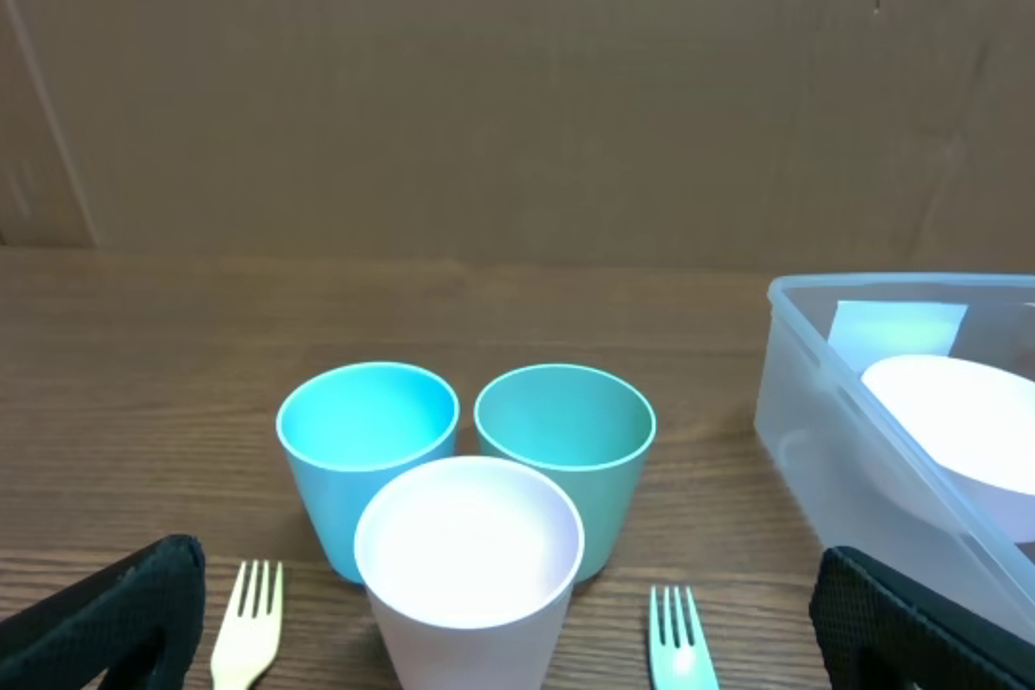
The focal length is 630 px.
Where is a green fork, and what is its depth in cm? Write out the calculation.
Pixel: (679, 660)
Edge pixels: (651, 639), (704, 637)
Size in pixels = sqrt((704 - 651)^2 + (639 - 637)^2) = 53 px
Real size: about 2.3 cm
Distance from the camera = focal length * real size / size in pixels = 630 * 2.3 / 53 = 27.3 cm
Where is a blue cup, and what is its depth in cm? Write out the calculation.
Pixel: (368, 418)
Edge pixels: (309, 510), (412, 367)
Size in pixels = sqrt((412 - 309)^2 + (510 - 367)^2) = 176 px
Real size: about 7.7 cm
Distance from the camera = focal length * real size / size in pixels = 630 * 7.7 / 176 = 27.6 cm
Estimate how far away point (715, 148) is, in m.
0.556
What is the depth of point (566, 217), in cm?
59.1
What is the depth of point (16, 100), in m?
0.542
